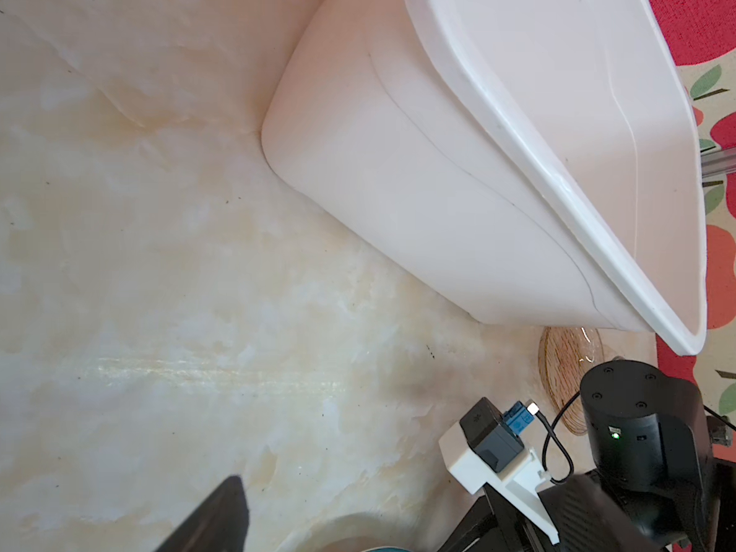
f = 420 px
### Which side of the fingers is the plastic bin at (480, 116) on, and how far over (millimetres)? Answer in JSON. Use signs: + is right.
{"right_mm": 29}

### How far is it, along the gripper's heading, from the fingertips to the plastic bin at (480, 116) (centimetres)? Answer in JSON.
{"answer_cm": 10.0}

